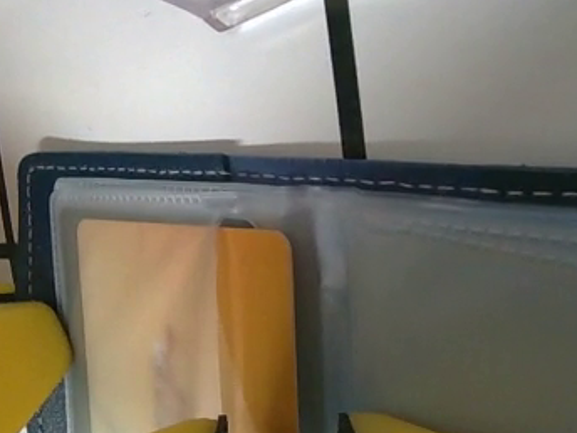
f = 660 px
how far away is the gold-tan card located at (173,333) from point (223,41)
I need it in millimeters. 51 mm
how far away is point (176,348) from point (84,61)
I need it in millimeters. 59 mm
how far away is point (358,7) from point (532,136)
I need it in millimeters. 30 mm
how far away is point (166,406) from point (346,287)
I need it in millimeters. 44 mm
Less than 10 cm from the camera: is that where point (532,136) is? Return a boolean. True
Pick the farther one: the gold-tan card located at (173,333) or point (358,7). The gold-tan card located at (173,333)
